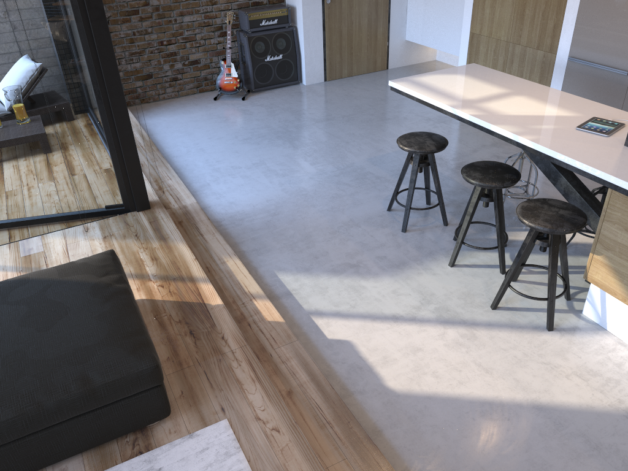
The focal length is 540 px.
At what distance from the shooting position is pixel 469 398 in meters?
2.67

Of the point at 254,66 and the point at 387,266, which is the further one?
the point at 254,66

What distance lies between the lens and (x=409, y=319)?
3174 millimetres

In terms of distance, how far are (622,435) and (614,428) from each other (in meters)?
0.04

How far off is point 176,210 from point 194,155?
127 centimetres

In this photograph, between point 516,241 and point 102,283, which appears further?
point 516,241

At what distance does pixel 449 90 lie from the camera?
150 inches

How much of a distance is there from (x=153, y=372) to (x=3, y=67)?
7.67 ft

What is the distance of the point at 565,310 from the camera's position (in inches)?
125

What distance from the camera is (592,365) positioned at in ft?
9.25

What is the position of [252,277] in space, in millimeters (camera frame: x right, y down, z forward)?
(-386, 211, 3406)

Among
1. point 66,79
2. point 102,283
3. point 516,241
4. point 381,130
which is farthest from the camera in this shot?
point 381,130

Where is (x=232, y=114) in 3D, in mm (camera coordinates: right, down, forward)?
(-929, -1474, 6218)

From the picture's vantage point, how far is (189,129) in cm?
590

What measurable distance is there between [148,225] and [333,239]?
1309mm

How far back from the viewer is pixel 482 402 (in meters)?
2.65

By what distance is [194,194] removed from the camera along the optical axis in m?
4.61

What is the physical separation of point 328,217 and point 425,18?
13.3 ft

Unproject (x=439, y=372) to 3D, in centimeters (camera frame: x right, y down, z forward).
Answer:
(65, 67, 282)

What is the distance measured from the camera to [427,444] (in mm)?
2458

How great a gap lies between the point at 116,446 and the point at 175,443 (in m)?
0.25

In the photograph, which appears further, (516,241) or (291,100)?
(291,100)

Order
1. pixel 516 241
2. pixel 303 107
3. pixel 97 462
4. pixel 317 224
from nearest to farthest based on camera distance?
pixel 97 462, pixel 516 241, pixel 317 224, pixel 303 107
